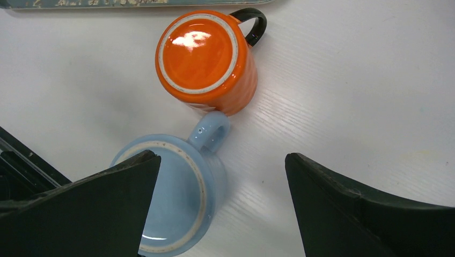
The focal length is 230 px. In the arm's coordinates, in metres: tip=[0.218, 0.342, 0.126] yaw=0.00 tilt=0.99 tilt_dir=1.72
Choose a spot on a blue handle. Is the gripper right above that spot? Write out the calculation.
Blue handle: pixel (209, 133)
Spot straight below the gripper: (245, 153)
Error right in the image ≈ -0.023 m
Error up in the image ≈ 0.018 m
Image right, in the arm's axes = (cos(yaw), sin(yaw)) = (cos(0.00), sin(0.00)) = (1.000, 0.000)
Image up, in the arm's axes = (-sin(yaw), cos(yaw)) = (0.000, 1.000)
Move = error right * image right + error up * image up = -0.023 * (1.000, 0.000) + 0.018 * (0.000, 1.000) = (-0.023, 0.018) m
Goal = tip + move = (0.218, 0.342) + (-0.023, 0.018) = (0.195, 0.360) m
Distance to move = sqrt((-0.023)^2 + 0.018^2) = 0.029 m
Lined up (within 0.02 m)? 0.029 >= 0.02, so no
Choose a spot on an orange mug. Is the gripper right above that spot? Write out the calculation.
Orange mug: pixel (204, 61)
Spot straight below the gripper: (245, 153)
Error right in the image ≈ -0.024 m
Error up in the image ≈ 0.077 m
Image right, in the arm's axes = (cos(yaw), sin(yaw)) = (cos(0.00), sin(0.00)) = (1.000, 0.000)
Image up, in the arm's axes = (-sin(yaw), cos(yaw)) = (0.000, 1.000)
Move = error right * image right + error up * image up = -0.024 * (1.000, 0.000) + 0.077 * (0.000, 1.000) = (-0.024, 0.077) m
Goal = tip + move = (0.218, 0.342) + (-0.024, 0.077) = (0.194, 0.419) m
Distance to move = sqrt((-0.024)^2 + 0.077^2) = 0.081 m
Lined up (within 0.02 m)? 0.081 >= 0.02, so no
